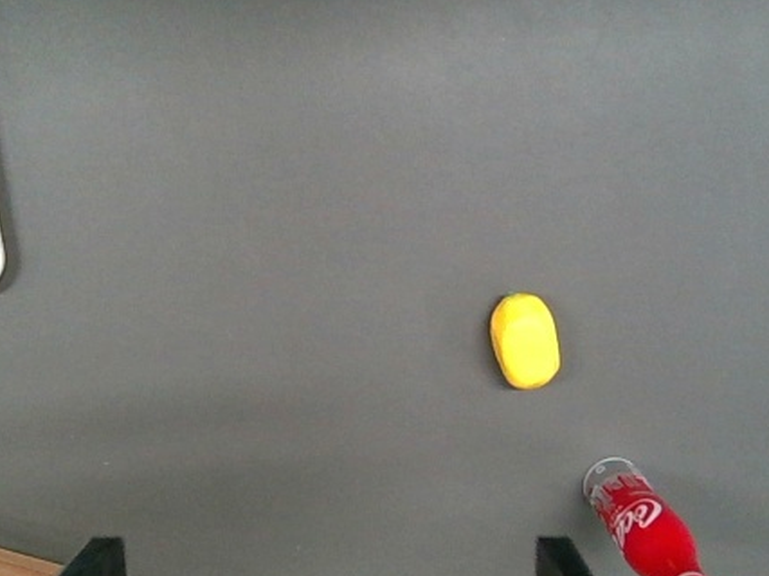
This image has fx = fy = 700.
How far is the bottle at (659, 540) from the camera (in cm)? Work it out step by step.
Actual size ≈ 4.9 cm
Edges: (627, 562), (684, 524)
Size in the image = sqrt((684 - 627)^2 + (562 - 524)^2) = 69 px
Distance = focal length * actual size / size in the image = 700 * 4.9 / 69 = 49.7 cm
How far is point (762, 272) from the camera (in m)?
0.589
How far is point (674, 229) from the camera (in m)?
0.582
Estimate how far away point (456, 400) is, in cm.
60.9
